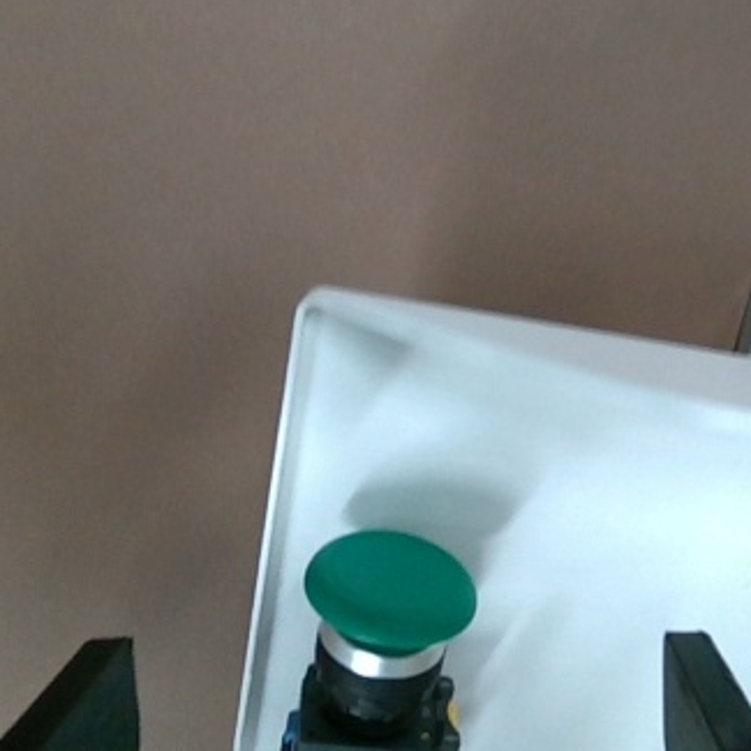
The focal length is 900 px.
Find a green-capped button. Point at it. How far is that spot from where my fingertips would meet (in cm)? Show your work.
Where the fingertips would meet: at (399, 650), depth ≈ 16.4 cm
Green-capped button: at (389, 588), depth ≈ 19.0 cm
Ahead = object depth - fingertip depth = 19.0 - 16.4 = 2.6 cm
Right of the fingertips ≈ -0.4 cm
Down from the fingertips ≈ -0.4 cm
Straight-line distance = √(ahead² + right² + down²) = √(2.6² + (-0.4)² + (-0.4)²) = 2.7 cm
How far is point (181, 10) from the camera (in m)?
0.26
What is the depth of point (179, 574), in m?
0.30
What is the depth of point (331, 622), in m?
0.18
